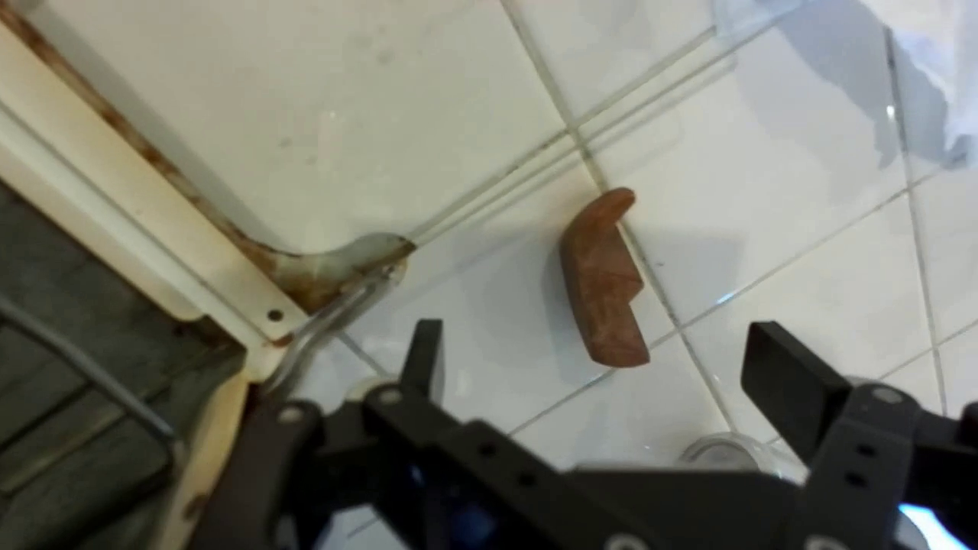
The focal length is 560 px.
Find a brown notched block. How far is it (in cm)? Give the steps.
Location: (602, 277)
Edge pixels: (595, 199), (611, 366)
Size in pixels = sqrt((611 - 595)**2 + (366 - 199)**2) = 168 px
Real size ~ 6.5 cm
Distance from the camera = focal length * real size / size in pixels = 560 * 6.5 / 168 = 21.7 cm
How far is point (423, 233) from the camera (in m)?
0.198
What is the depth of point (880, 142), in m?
0.221
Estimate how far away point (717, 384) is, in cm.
27.3
